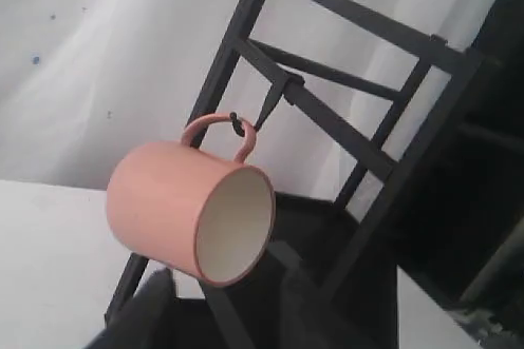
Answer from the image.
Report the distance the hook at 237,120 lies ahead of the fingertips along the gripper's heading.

Approx. 0.238 metres.

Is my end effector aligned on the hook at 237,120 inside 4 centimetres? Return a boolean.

True

